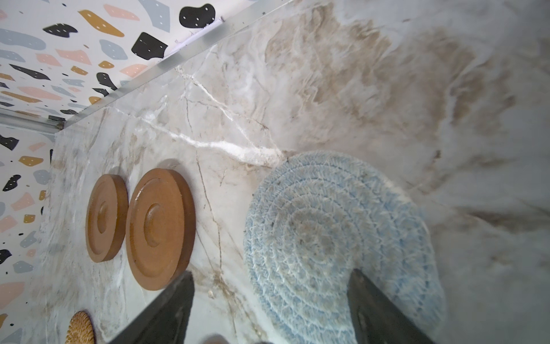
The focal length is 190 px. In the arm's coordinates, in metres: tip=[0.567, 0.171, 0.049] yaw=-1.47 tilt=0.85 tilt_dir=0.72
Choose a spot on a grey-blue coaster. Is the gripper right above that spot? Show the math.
Grey-blue coaster: pixel (326, 238)
Going straight down, the gripper lands at: (292, 269)
Gap right in the image ≈ 0.022 m
Gap up in the image ≈ 0.018 m
Image right, in the arm's axes = (cos(yaw), sin(yaw)) = (cos(-1.47), sin(-1.47)) = (0.101, -0.995)
Image up, in the arm's axes = (-sin(yaw), cos(yaw)) = (0.995, 0.101)
Move = gap right · image right + gap up · image up = 0.022 · (0.101, -0.995) + 0.018 · (0.995, 0.101) = (0.020, -0.020) m
Goal = tip + move = (0.567, 0.171) + (0.020, -0.020) = (0.587, 0.151) m
Length of the move = √(0.020² + (-0.020)²) = 0.028 m
Lined up (within 0.02 m)? 0.028 ≥ 0.02, so no
